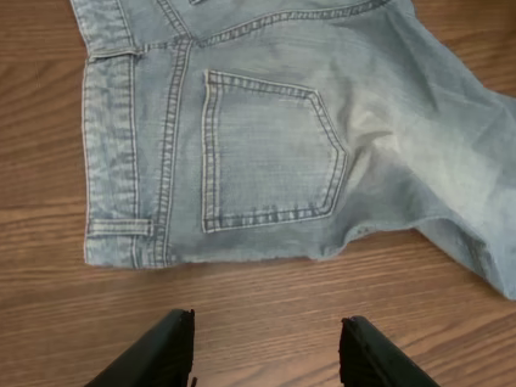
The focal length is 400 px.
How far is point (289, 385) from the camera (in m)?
0.34
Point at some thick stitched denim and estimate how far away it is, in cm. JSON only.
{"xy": [295, 129], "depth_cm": 36.6}
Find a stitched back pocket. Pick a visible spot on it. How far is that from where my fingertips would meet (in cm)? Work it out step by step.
Where the fingertips would meet: at (266, 330), depth ≈ 9.5 cm
Stitched back pocket: at (275, 157), depth ≈ 36.0 cm
Ahead = object depth - fingertip depth = 36.0 - 9.5 = 26.5 cm
Right of the fingertips ≈ 0.5 cm
Down from the fingertips ≈ -6.4 cm
Total distance = √(ahead² + right² + down²) = √(26.5² + 0.5² + (-6.4)²) = 27.3 cm
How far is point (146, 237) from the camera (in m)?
0.33
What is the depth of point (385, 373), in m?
0.07
